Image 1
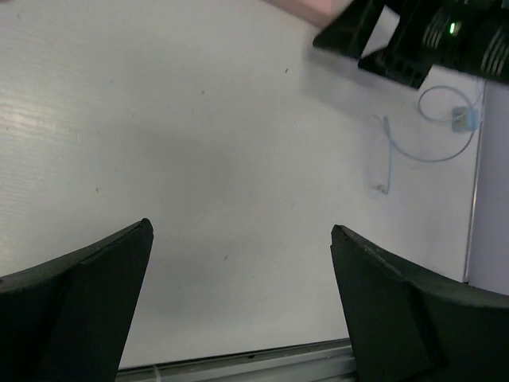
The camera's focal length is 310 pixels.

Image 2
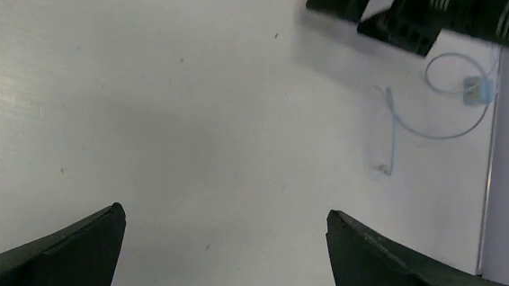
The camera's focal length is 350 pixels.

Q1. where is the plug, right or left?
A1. right

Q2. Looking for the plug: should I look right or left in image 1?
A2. right

